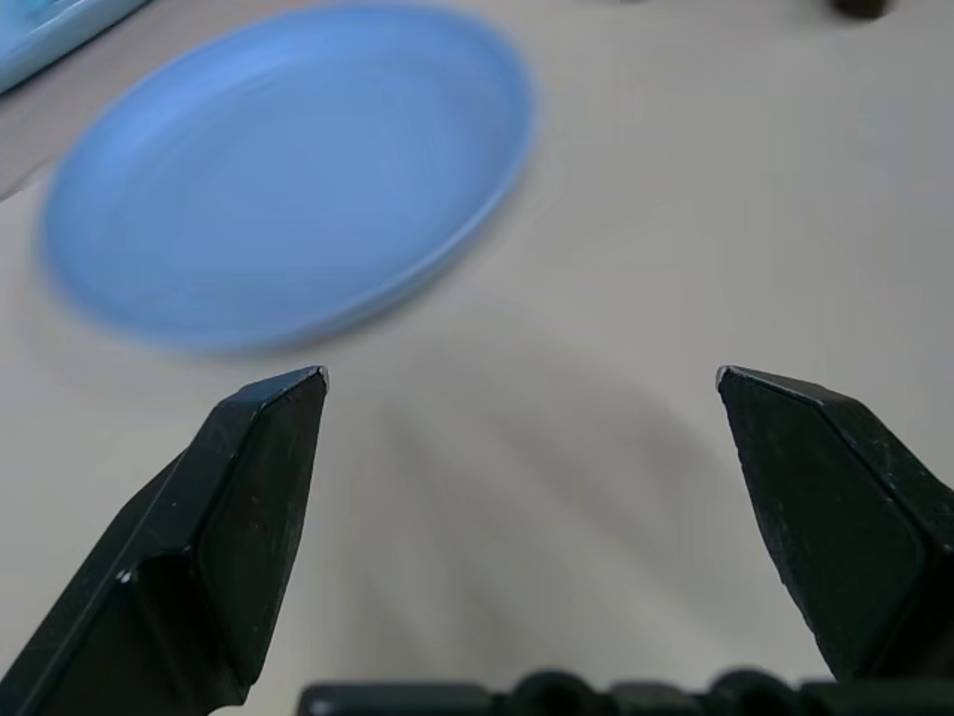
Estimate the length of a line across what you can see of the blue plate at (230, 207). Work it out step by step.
Real size ≈ 18.2 cm
Opposite edges: (62, 288), (523, 67)
Size in the image = √((523 − 62)² + (288 − 67)²) = 511 px
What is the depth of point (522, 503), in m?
0.147
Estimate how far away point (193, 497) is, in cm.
6.4
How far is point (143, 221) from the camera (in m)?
0.234
